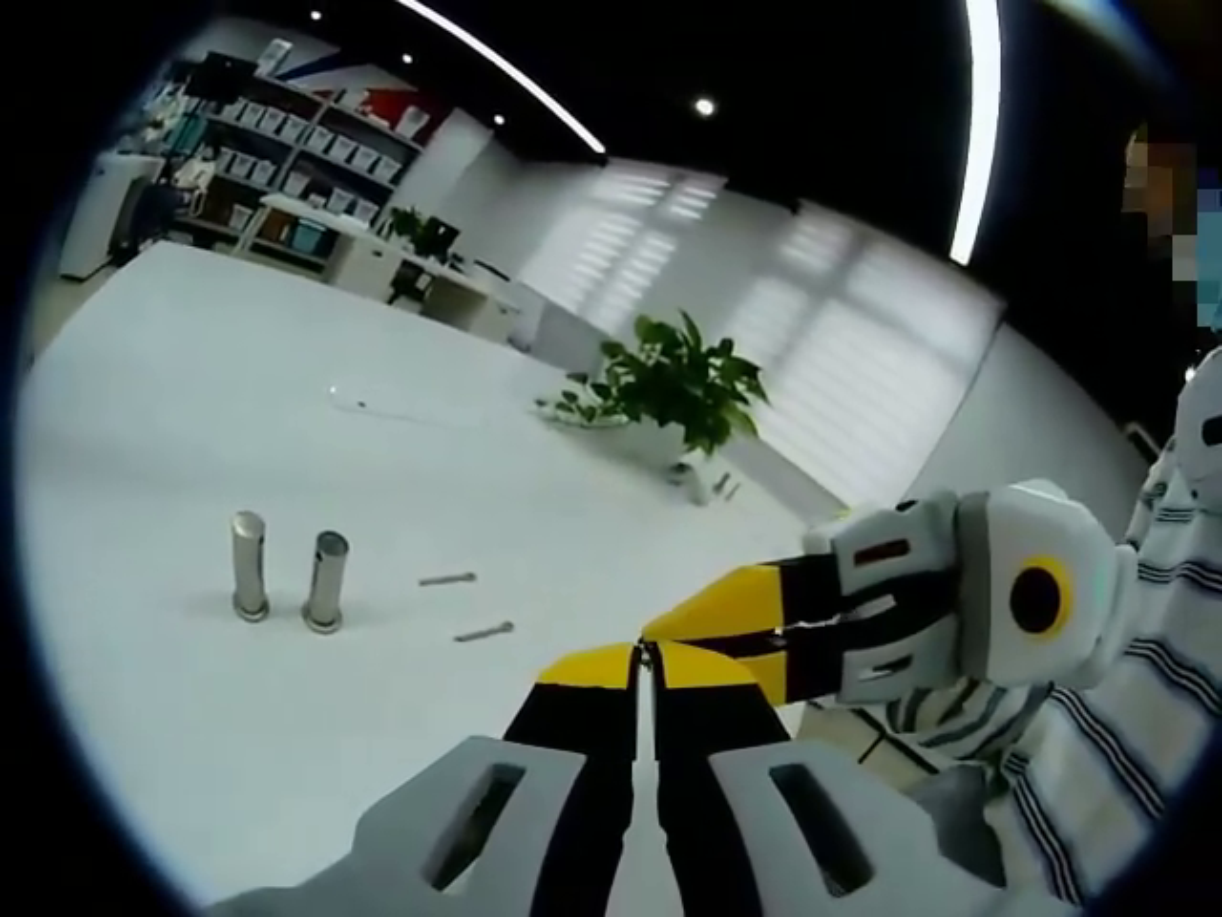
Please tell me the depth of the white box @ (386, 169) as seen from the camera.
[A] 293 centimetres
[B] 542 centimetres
A
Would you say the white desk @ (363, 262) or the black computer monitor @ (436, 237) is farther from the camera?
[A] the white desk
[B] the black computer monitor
B
